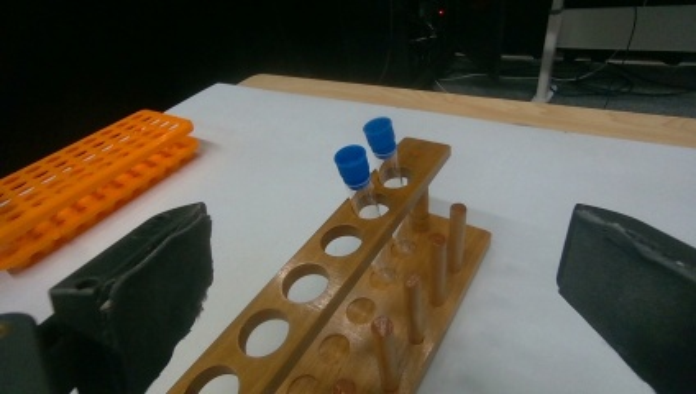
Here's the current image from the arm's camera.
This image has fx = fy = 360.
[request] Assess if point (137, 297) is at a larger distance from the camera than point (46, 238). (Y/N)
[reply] N.
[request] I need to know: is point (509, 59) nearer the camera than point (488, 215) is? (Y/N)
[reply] N.
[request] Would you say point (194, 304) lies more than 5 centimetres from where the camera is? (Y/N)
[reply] Y.
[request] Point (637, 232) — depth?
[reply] Roughly 6.8 centimetres.
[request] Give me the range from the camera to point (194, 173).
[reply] Roughly 44.0 centimetres.
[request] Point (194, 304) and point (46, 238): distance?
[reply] Roughly 38.0 centimetres.
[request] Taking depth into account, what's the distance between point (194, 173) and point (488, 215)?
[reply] Roughly 34.1 centimetres.
